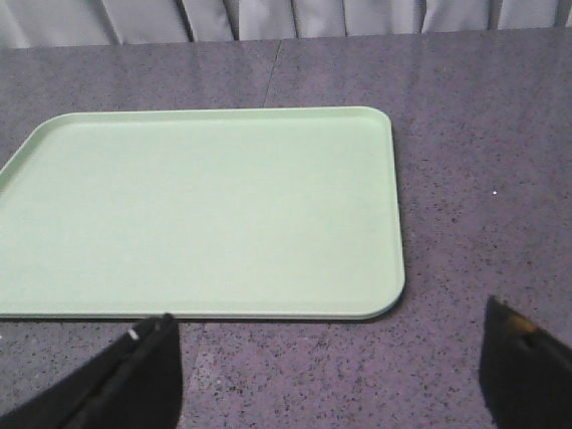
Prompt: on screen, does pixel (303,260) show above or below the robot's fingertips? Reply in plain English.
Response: Pixel (303,260) appears above the robot's fingertips in the photo.

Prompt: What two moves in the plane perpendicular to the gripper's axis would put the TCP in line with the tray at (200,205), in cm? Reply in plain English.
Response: It's 11 cm to the left and 8 cm down in the gripper's frame.

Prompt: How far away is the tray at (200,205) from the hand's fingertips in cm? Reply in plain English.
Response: The tray at (200,205) is 34 cm away.

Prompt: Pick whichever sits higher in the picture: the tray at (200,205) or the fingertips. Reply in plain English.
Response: The tray at (200,205) is higher in the picture.

